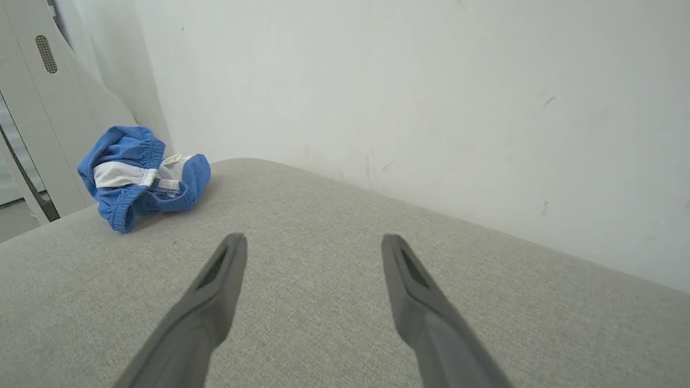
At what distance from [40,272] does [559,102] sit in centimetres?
56.0

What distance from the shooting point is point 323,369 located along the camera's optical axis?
7.93 inches

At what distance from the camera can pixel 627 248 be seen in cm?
39.7

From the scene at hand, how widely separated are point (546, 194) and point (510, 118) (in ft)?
0.337

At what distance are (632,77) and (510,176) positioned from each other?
0.155 m

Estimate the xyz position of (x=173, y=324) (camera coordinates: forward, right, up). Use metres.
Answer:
(0.070, -0.038, -0.029)

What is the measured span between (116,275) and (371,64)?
1.377 ft

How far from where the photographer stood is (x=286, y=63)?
0.605m

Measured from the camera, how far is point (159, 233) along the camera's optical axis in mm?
341

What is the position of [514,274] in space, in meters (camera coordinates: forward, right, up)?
(0.298, 0.144, -0.069)

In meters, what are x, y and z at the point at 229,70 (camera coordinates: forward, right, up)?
(0.715, -0.251, 0.267)

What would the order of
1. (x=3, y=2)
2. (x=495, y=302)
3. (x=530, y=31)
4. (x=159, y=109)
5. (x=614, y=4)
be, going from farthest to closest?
(x=159, y=109) → (x=3, y=2) → (x=530, y=31) → (x=614, y=4) → (x=495, y=302)

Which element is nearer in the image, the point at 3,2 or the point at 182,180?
the point at 182,180

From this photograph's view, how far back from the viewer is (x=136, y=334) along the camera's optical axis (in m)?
0.225

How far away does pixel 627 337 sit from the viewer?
0.238m

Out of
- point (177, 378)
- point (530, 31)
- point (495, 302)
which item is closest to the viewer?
point (177, 378)

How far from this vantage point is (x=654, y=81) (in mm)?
329

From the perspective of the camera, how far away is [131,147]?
363mm

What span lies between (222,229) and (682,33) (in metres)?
0.461

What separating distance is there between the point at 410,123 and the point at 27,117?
2.933 feet

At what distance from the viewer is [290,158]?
0.701 m

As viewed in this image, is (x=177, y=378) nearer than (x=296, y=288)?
Yes

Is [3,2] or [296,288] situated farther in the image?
[3,2]
